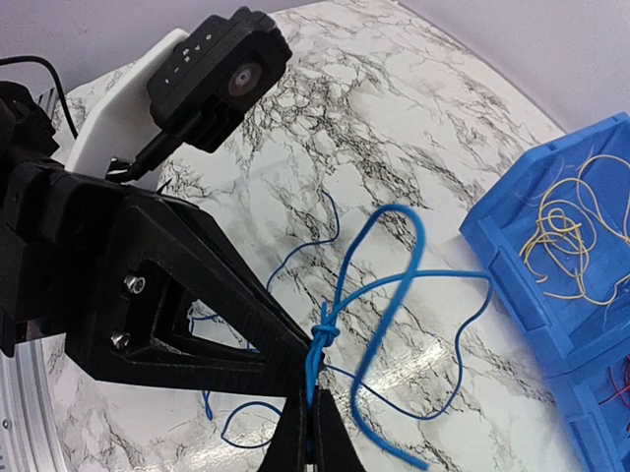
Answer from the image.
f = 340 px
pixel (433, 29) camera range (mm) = 513
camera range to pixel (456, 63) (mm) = 455
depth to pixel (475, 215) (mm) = 250
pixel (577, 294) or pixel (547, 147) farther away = pixel (577, 294)
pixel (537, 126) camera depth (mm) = 382
